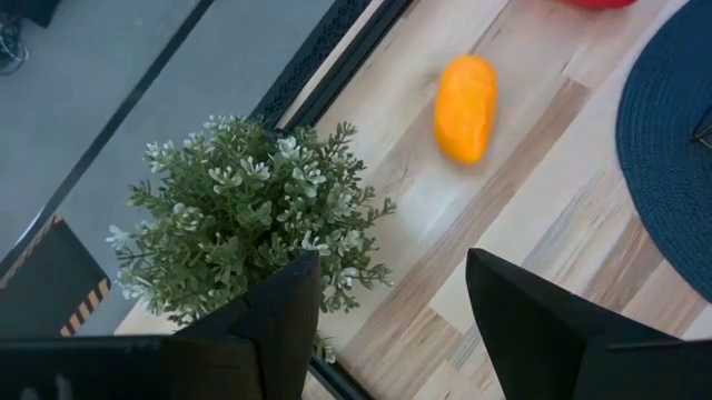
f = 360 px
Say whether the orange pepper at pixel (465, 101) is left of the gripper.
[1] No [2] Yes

1

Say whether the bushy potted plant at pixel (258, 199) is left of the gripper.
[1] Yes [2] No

1

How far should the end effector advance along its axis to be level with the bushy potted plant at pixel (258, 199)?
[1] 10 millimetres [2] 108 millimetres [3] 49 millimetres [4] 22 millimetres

2

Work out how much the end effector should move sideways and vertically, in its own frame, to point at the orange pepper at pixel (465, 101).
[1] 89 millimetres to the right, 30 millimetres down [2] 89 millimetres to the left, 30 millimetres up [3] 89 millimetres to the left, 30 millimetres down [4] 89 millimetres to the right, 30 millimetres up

4

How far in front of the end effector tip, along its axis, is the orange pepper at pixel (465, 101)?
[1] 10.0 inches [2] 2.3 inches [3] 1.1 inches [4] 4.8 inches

1

